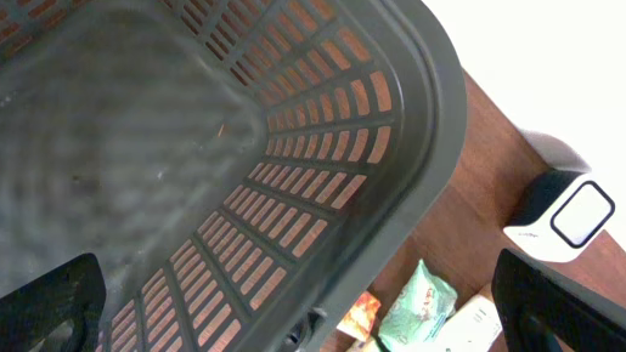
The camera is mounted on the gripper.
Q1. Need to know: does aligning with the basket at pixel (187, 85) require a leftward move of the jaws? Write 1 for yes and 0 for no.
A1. 1

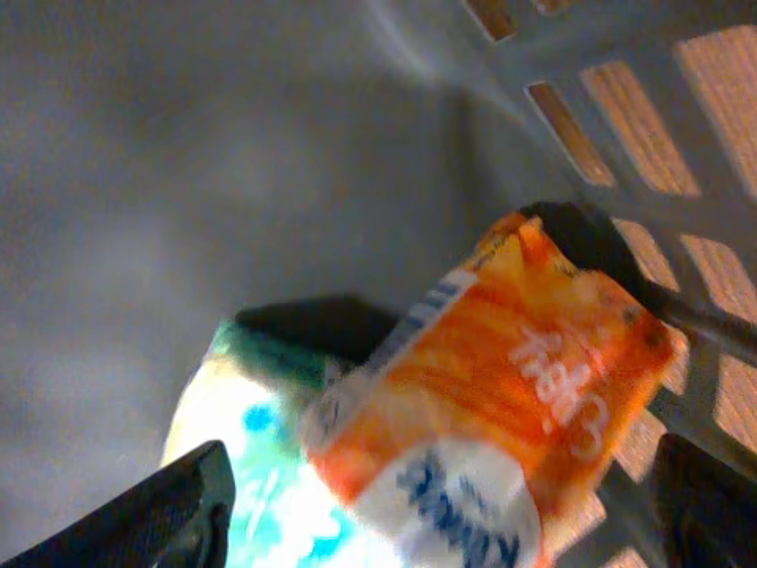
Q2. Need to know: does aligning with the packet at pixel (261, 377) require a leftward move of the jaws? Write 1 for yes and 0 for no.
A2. 1

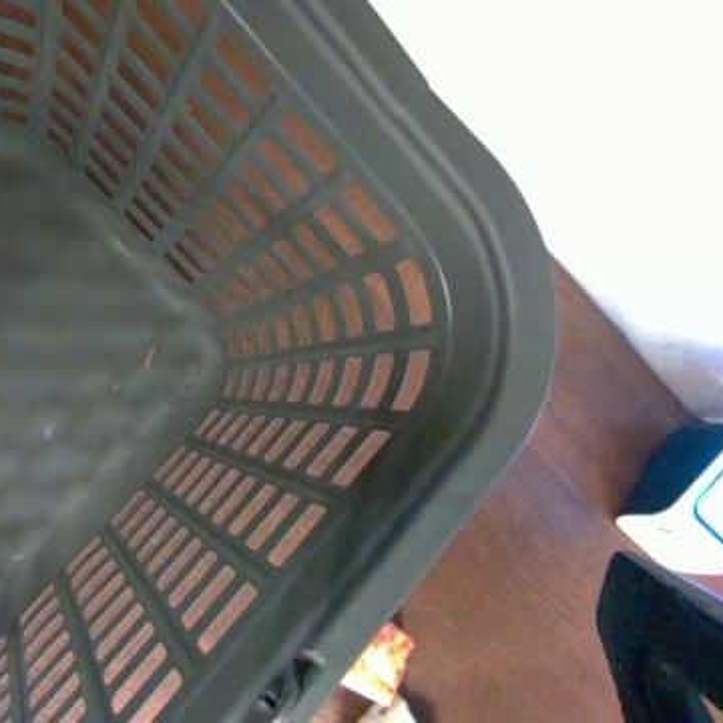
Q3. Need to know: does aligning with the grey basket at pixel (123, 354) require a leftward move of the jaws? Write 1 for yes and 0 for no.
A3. 1

